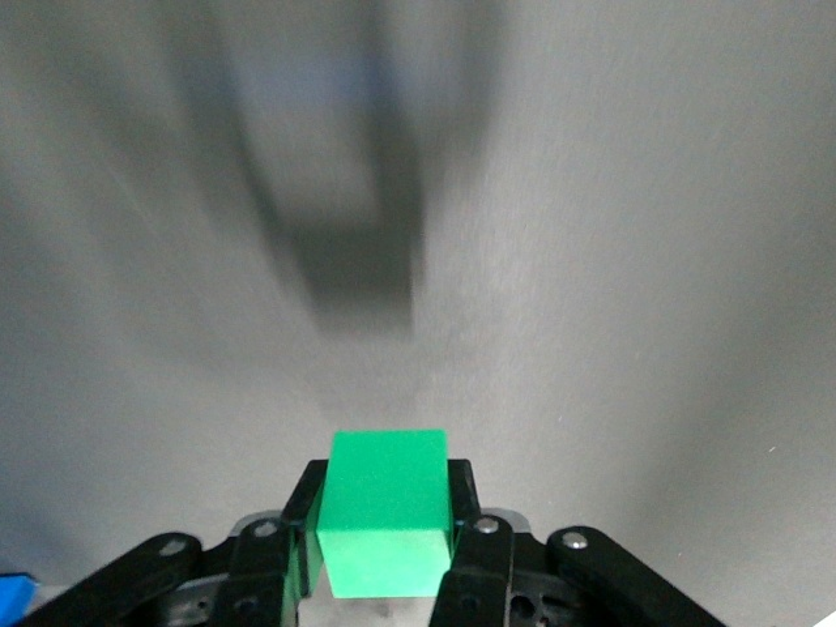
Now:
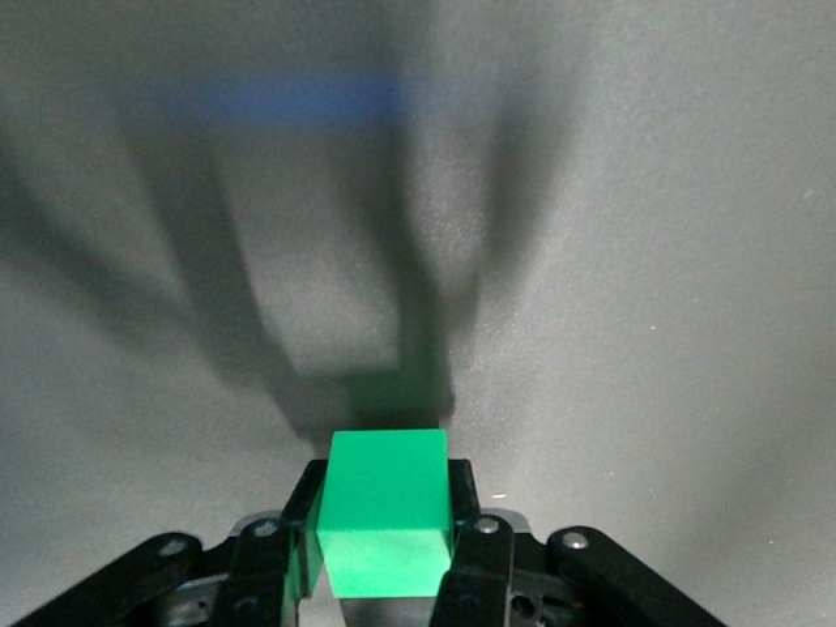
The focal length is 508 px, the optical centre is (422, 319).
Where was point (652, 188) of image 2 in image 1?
[546, 357]
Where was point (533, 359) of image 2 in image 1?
[488, 437]
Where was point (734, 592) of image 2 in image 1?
hidden
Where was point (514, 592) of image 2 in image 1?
on the gripper
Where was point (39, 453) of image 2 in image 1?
[182, 481]
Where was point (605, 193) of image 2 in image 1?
[519, 359]
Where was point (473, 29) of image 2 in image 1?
[441, 295]
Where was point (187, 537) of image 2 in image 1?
on the gripper
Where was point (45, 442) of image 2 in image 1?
[187, 474]
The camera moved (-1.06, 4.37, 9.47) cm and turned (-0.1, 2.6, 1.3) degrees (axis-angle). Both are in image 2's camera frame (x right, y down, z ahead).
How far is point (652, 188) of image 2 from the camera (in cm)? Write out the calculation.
In image 1: (546, 357)
Lens distortion: small
Without the rotation = (546, 357) rotated by (0.1, -2.6, -1.3) degrees = (523, 353)
Parallax in y = 353 - 188 = 165 px
Pixels from centre = 353 - 319 = 34 px
Depth = (focal length * move down - pixels from centre * move ahead) / parallax = (508 * 4.37 - 34 * 9.47) / 165 = (2219.96 - 321.98) / 165 = 1897.98 / 165 = 11.5 cm
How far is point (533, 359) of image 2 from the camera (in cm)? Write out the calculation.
In image 1: (488, 437)
Lens distortion: small
Without the rotation = (488, 437) rotated by (0.1, -2.6, -1.3) degrees = (467, 434)
Parallax in y = 434 - 359 = 75 px
Pixels from centre = 434 - 319 = 115 px
Depth = (focal length * move down - pixels from centre * move ahead) / parallax = (508 * 4.37 - 115 * 9.47) / 75 = (2219.96 - 1089.05) / 75 = 1130.91 / 75 = 15.1 cm
